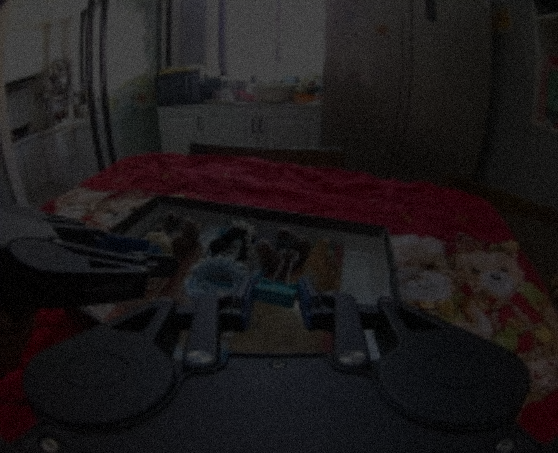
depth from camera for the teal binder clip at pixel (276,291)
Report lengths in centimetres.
~13.5cm
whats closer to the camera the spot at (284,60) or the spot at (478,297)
The spot at (478,297)
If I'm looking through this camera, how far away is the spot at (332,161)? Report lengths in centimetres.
~64.6cm
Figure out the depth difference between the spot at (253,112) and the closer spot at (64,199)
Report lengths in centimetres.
~126.7cm
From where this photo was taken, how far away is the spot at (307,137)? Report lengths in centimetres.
~165.6cm
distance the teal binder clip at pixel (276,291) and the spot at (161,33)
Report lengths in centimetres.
~254.0cm
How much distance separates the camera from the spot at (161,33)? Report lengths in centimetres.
~171.7cm
